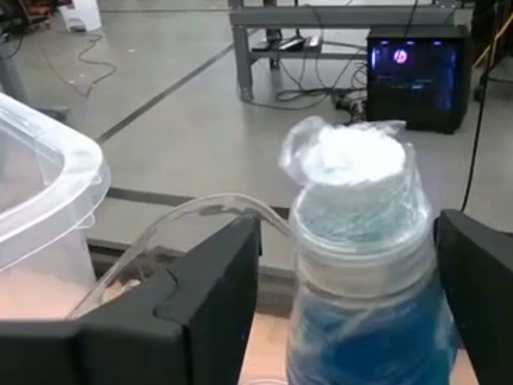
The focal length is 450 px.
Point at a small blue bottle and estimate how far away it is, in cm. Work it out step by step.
Location: (363, 262)
Edges: (296, 260), (436, 257)
Apparent size = sqrt((436 - 296)^2 + (260 - 257)^2) = 140 px
Physical size ≈ 3.2 cm
Distance from the camera = focal length * physical size / apparent size = 450 * 3.2 / 140 = 10.3 cm
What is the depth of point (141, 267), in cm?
28.9
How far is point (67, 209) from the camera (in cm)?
12.3
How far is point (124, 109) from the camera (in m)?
2.740
